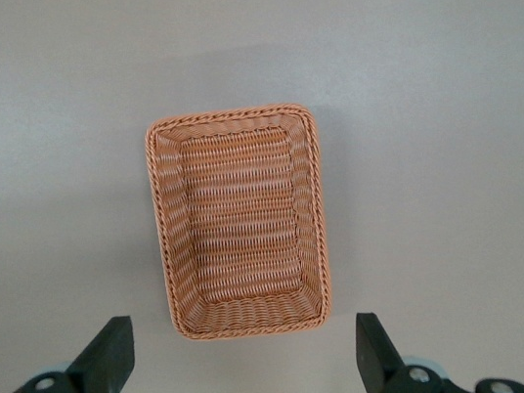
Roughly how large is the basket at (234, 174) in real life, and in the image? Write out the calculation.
Real span: about 33.7 cm
Edge pixels: (227, 111), (253, 334)
Apparent span = sqrt((253 - 227)^2 + (334 - 111)^2) = 225 px
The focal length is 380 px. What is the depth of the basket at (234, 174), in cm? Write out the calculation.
Depth = focal length * real span / apparent span = 380 * 33.7 / 225 = 56.9 cm
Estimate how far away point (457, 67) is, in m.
0.57
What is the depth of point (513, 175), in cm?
59.4
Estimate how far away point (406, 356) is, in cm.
63.3
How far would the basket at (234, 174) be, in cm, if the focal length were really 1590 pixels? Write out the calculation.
Depth = focal length * real span / apparent span = 1590 * 33.7 / 225 = 238.1 cm
